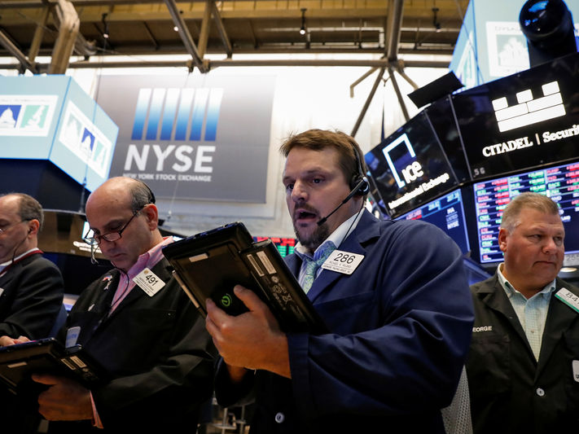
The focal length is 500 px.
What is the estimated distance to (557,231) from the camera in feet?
8.14

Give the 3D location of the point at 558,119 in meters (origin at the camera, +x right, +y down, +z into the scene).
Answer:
(2.10, -0.77, 3.93)

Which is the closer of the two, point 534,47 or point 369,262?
point 369,262

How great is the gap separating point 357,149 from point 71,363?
128cm

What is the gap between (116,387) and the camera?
182 cm

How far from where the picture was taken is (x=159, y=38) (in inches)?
429

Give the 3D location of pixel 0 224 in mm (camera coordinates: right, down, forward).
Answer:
(-1719, 44, 2917)

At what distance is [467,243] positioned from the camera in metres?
4.43

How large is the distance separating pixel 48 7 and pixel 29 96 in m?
3.49

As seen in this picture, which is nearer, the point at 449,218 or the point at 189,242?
the point at 189,242

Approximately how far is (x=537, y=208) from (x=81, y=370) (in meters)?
2.23

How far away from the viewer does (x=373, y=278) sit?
1411 mm

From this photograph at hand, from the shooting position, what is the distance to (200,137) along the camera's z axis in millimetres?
9485

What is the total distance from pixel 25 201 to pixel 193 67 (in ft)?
21.6

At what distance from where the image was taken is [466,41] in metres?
5.65

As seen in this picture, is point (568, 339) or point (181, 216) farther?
point (181, 216)

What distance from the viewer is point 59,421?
2153mm

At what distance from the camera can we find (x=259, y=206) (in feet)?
30.3

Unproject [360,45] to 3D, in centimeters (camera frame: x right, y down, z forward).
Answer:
(143, -346, 1001)

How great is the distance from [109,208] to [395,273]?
147 cm

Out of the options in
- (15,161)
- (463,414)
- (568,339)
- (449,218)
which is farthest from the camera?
(15,161)

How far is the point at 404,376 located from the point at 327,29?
32.6 feet

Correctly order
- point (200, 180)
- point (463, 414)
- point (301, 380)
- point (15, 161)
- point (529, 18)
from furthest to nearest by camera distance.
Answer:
point (200, 180)
point (15, 161)
point (529, 18)
point (463, 414)
point (301, 380)
